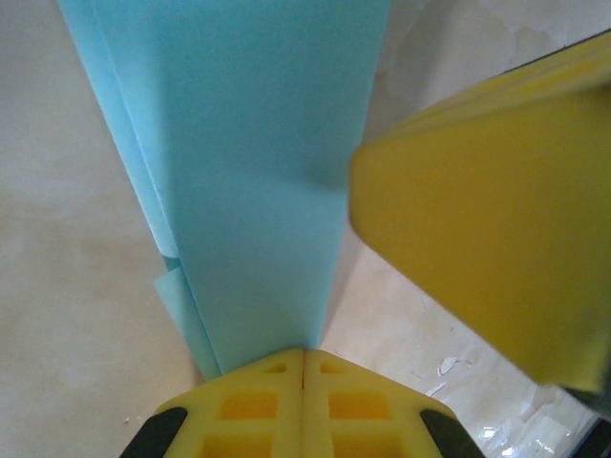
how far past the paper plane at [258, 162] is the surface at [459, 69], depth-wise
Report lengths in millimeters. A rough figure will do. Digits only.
29
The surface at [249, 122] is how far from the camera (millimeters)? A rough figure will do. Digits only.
67
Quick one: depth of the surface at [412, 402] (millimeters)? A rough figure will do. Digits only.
67
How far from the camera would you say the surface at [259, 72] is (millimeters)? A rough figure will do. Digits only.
65
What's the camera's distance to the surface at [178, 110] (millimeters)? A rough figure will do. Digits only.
61
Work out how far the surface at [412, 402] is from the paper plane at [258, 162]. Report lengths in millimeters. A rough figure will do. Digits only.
52
